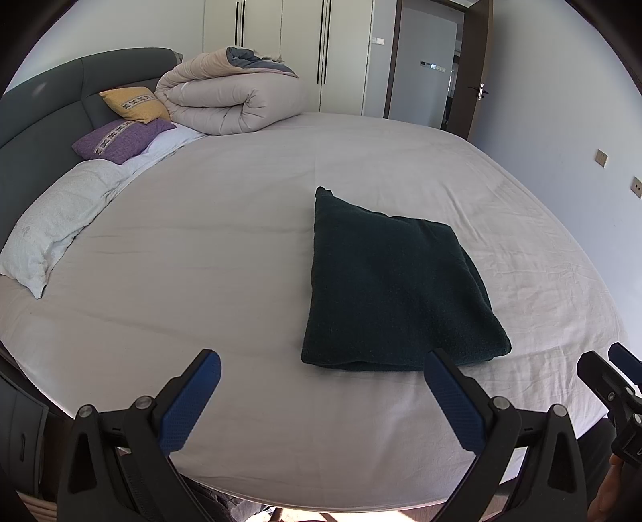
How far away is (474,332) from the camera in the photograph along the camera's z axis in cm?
24.4

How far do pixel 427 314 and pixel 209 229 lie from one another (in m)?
0.363

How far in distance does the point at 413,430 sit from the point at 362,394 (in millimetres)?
62

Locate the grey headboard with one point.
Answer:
(36,117)

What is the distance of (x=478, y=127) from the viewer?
1.741 metres

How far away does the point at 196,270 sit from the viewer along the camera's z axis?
0.322m

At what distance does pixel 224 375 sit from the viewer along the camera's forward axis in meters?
0.220

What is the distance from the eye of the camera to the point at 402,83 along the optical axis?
7.658 ft

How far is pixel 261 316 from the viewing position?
274mm

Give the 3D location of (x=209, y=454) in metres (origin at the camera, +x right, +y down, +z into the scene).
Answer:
(-0.100, 0.158, 0.161)

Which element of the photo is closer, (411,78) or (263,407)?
(263,407)

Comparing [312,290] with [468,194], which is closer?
[312,290]

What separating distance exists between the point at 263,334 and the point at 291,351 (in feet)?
0.124

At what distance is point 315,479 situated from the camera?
0.156 m

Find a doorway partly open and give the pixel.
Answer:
(433,72)

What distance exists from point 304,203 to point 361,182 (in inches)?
6.61

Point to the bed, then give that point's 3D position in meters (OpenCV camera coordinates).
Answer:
(240, 249), at (-0.120, -0.041, 0.355)

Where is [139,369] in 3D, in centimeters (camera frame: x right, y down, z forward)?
(-20.5, 10.4, 20.8)

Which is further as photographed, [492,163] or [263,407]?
[492,163]

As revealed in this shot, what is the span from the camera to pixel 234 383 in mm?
215
